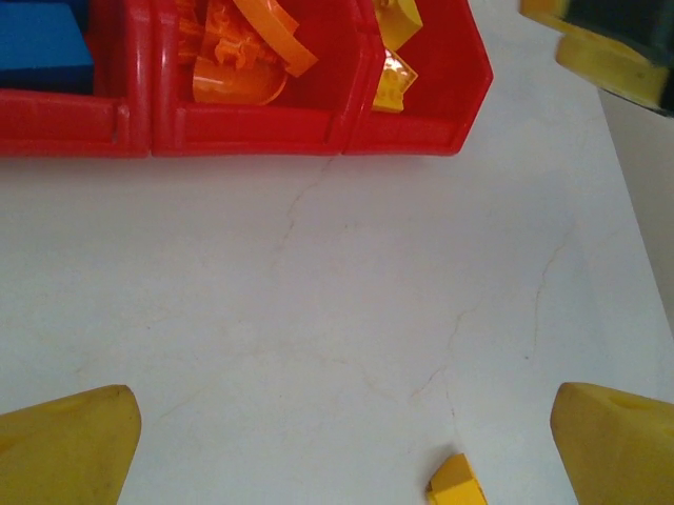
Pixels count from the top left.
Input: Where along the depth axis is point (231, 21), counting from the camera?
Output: 23.3 centimetres
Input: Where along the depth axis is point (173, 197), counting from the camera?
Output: 23.8 centimetres
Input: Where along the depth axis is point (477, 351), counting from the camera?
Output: 34.6 centimetres
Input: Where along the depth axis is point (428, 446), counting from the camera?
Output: 29.6 centimetres
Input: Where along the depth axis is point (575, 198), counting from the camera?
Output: 50.3 centimetres
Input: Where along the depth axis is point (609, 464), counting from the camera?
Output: 7.6 centimetres
